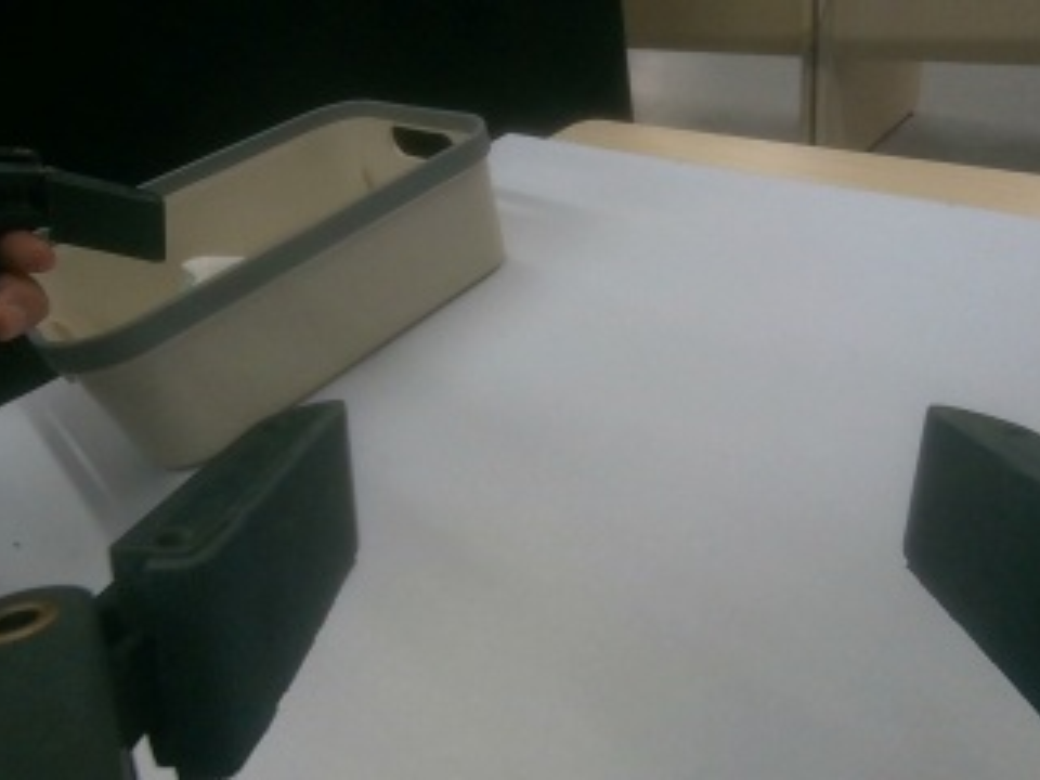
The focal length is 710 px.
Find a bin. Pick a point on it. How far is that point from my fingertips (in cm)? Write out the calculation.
Where the fingertips would meet: pixel (620, 431), depth: about 11.2 cm
Bin: pixel (316, 274), depth: about 36.4 cm
Forward = object depth - fingertip depth = 36.4 - 11.2 = 25.2 cm
Right of the fingertips: about -13.6 cm
Down from the fingertips: about -6.6 cm
Total distance = sqrt(forward^2 + right^2 + down^2) = sqrt(25.2^2 + (-13.6)^2 + (-6.6)^2) = 29.4 cm
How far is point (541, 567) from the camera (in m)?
0.273
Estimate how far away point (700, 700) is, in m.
0.221
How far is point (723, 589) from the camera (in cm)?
25.0
